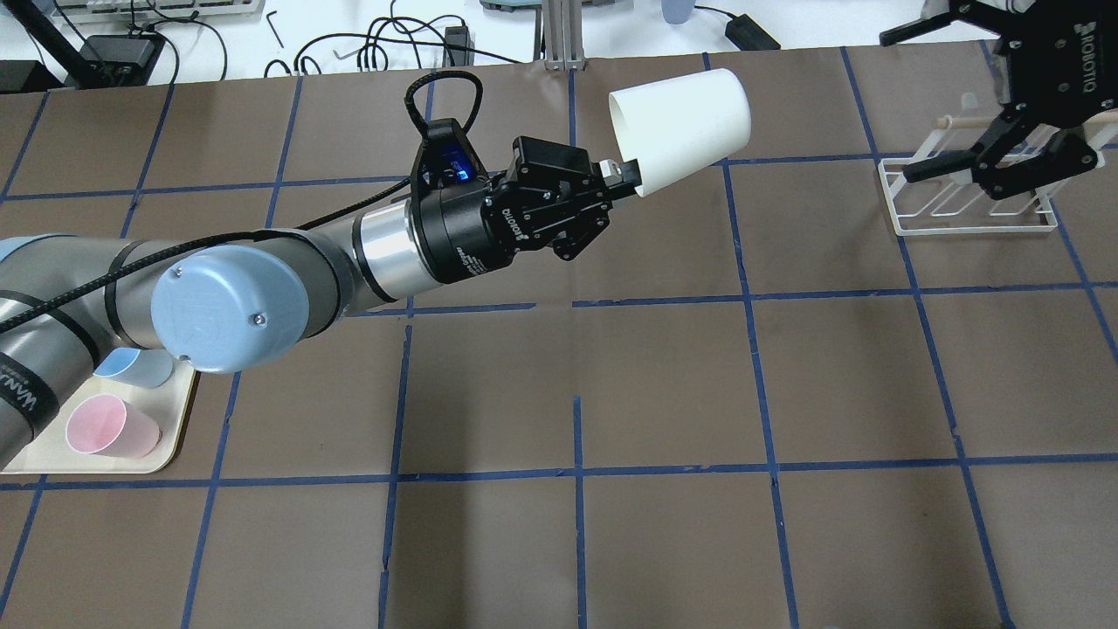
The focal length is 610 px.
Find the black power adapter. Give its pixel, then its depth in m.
(748, 35), 1.152 m
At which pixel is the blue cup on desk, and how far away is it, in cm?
(675, 11), 118.0 cm
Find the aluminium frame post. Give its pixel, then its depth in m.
(563, 19), 0.971 m
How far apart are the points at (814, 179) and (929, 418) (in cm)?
38.7
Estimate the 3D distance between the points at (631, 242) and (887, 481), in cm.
46.6
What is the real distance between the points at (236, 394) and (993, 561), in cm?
99.2
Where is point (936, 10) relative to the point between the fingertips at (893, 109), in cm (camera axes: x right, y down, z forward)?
0.6, -4.9, -3.7
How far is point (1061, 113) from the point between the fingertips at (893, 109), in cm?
9.3
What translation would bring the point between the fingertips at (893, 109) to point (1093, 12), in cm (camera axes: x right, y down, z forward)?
8.1, -3.5, -6.1
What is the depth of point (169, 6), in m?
1.281
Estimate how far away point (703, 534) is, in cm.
74.6
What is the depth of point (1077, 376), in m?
0.803
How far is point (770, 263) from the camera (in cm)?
89.8
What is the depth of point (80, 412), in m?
0.781
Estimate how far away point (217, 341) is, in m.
0.362
